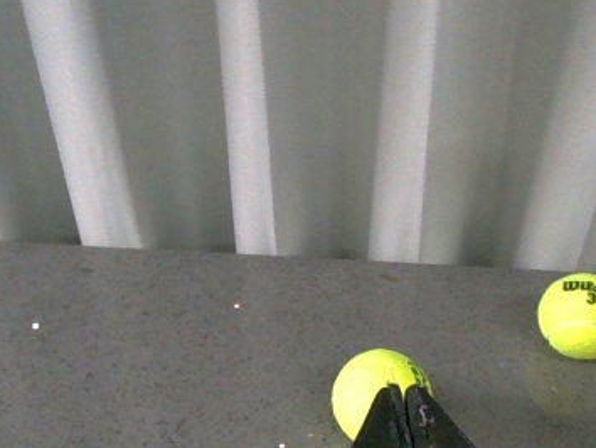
The image puts the surface at <463, 69> at a depth of 546 mm.
Comparing the surface at <248, 371> and the surface at <2, 91>, the smaller distance from the camera belongs to the surface at <248, 371>.
The estimated distance from the ball at pixel <585, 315> to the surface at <79, 393> is 385 mm.
Of the surface at <182, 320> and the surface at <79, 393>, the one farther from the camera is the surface at <182, 320>.
